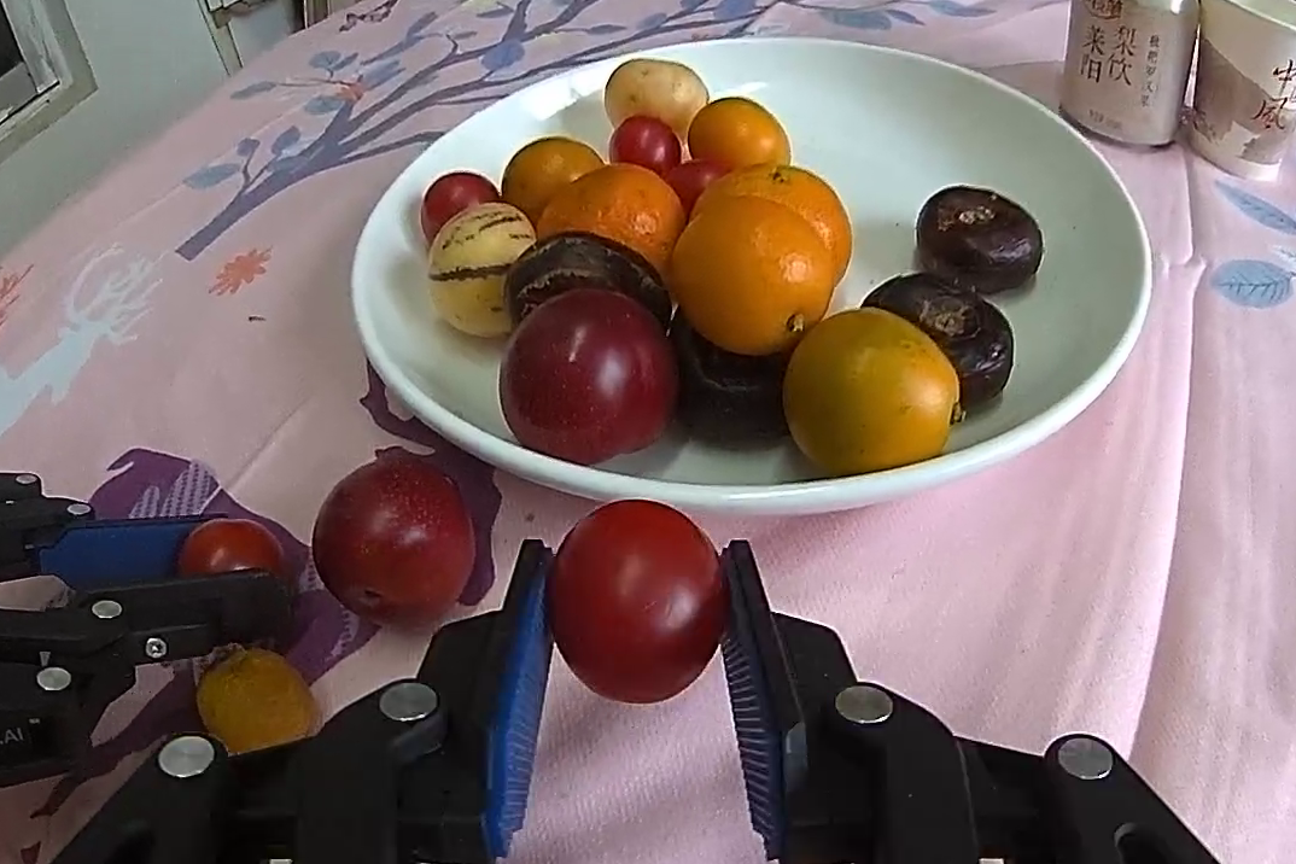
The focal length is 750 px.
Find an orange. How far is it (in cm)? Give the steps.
Position in the image: (751, 275)
Opposite edges: (692, 326), (805, 222)
Size in pixels = sqrt((805 - 692)^2 + (326 - 222)^2) = 154 px
Real size ≈ 3.4 cm
Distance from the camera = focal length * real size / size in pixels = 750 * 3.4 / 154 = 16.6 cm
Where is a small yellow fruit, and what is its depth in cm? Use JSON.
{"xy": [255, 700], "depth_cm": 13.5}
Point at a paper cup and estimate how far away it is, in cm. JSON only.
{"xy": [1239, 95], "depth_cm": 23.2}
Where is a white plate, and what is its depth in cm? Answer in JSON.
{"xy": [891, 128], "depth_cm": 28.6}
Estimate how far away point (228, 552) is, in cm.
16.2
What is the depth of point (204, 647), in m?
0.138
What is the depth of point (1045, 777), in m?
0.062
